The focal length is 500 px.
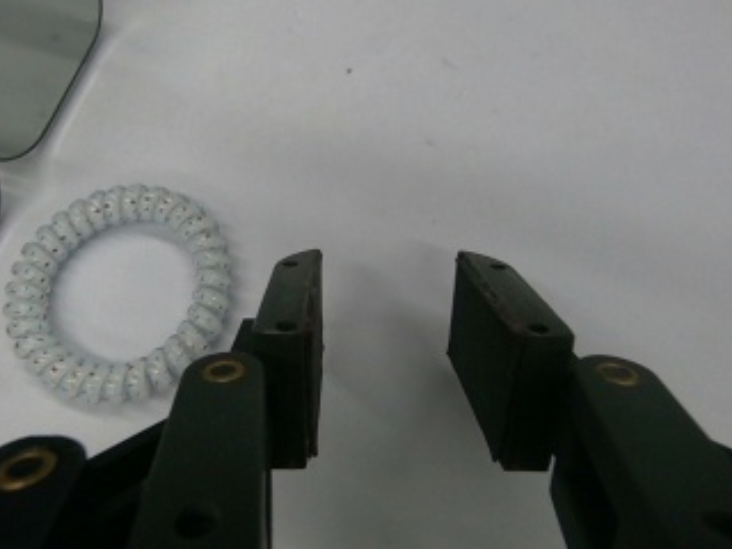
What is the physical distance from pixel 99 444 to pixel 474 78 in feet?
0.439

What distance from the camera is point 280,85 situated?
0.138 m

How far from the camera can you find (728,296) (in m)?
0.126

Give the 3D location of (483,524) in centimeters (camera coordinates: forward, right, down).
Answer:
(10.8, 2.5, 5.4)

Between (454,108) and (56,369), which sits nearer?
(56,369)

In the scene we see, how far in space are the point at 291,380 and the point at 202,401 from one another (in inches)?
0.52

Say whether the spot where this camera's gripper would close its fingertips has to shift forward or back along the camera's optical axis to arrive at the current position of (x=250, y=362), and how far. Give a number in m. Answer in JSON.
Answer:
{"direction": "back", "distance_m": 0.043}

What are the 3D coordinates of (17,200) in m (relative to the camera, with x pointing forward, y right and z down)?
(0.125, -0.091, -0.019)

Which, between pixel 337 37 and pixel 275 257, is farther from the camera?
pixel 337 37

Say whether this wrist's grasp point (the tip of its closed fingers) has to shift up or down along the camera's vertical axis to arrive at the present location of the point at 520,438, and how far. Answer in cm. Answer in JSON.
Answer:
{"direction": "down", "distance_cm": 1.7}

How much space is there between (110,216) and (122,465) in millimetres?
81

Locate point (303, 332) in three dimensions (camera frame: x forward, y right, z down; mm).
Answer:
(70, -9, 8)

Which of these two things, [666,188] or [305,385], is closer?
[305,385]

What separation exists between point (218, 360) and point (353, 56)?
4.14 inches

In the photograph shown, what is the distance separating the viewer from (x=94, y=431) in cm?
10.9

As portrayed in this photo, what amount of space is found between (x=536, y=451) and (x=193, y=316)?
78 millimetres

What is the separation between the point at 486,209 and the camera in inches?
5.11

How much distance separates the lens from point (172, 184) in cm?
12.8

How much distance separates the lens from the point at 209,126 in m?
0.133

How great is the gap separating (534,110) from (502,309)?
8.4cm

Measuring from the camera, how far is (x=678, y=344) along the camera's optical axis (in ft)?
0.399

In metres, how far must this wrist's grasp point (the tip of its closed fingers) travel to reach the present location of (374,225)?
0.024

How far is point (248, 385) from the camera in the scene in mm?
64

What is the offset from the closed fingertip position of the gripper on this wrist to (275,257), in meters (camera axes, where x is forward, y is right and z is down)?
(0.011, -0.027, -0.011)

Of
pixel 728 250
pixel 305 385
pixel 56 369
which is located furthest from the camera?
pixel 728 250

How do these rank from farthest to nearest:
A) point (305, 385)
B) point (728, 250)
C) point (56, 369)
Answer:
point (728, 250) > point (56, 369) > point (305, 385)

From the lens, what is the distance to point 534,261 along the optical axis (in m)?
0.126
